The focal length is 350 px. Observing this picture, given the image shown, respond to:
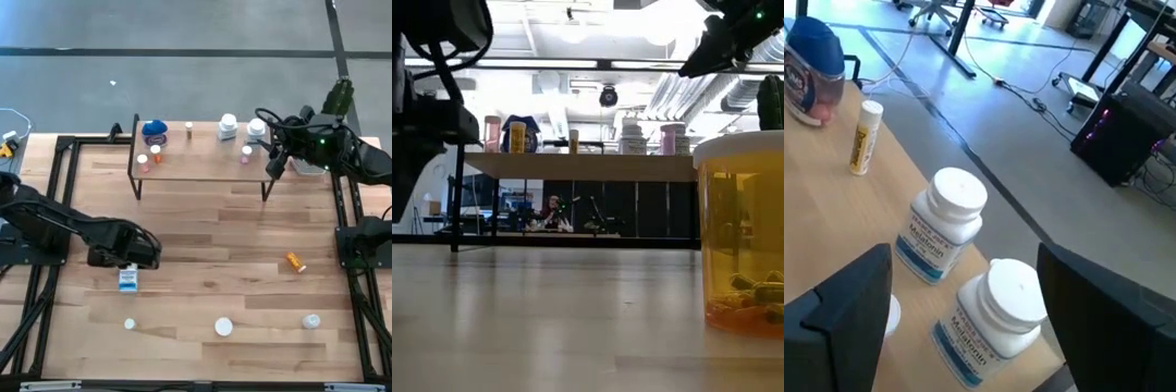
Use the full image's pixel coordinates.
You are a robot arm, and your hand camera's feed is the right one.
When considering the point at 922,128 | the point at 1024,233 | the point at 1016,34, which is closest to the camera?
the point at 1024,233

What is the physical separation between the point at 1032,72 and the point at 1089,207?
1947 mm

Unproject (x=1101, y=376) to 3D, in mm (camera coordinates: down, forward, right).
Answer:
(38, 77, 25)

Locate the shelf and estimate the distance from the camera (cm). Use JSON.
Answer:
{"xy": [788, 218], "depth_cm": 25.9}

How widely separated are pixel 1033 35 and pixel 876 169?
4.96 meters

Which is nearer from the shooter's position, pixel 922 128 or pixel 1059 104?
pixel 922 128

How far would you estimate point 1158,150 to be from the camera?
276.7cm

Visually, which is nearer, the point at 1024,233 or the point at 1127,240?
the point at 1024,233

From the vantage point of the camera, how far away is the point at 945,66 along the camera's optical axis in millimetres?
3026

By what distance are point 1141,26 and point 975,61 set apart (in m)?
1.39

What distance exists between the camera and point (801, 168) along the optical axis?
0.30 meters

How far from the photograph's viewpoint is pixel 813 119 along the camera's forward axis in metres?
0.33

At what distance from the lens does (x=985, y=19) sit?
4.45 meters

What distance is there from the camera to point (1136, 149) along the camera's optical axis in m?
2.55

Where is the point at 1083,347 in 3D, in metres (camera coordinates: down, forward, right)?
(0.035, 0.083, 0.023)

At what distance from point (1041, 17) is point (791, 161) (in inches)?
211.20

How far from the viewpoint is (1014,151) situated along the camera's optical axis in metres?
2.47

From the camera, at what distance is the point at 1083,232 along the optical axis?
7.009ft
